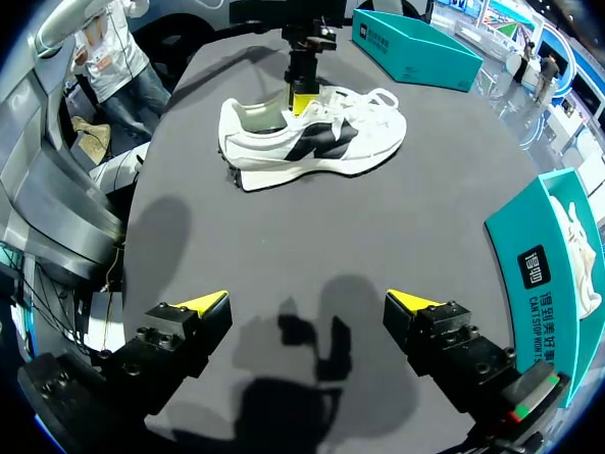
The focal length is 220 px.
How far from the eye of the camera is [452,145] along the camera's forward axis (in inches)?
13.28

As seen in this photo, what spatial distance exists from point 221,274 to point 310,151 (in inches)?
7.81

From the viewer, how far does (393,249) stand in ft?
0.870

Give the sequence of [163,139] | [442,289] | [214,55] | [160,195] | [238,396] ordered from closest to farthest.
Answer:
[238,396] → [442,289] → [160,195] → [163,139] → [214,55]

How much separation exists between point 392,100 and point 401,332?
471 mm

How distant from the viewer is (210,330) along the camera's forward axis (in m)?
0.083

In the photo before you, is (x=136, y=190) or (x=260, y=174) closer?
(x=260, y=174)

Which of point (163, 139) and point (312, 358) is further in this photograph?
point (163, 139)

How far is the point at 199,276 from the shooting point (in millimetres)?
262

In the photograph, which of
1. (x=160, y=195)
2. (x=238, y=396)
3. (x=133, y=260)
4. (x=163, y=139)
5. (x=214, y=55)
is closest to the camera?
(x=238, y=396)

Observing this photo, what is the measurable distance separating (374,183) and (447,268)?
0.166 metres

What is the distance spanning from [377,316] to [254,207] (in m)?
0.218

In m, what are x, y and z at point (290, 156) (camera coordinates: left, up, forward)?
(0.016, 0.091, 0.271)

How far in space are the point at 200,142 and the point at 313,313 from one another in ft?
1.178

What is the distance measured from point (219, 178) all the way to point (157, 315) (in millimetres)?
293

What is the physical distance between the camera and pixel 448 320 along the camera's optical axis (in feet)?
0.201

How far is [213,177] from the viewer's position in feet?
1.069

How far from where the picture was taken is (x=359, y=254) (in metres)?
0.266

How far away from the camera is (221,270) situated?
0.868ft

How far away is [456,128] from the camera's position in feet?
1.180

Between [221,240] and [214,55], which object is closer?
[221,240]

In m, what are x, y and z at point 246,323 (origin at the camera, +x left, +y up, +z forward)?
(0.068, -0.117, 0.237)

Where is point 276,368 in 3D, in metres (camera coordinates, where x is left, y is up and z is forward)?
(0.031, -0.167, 0.214)
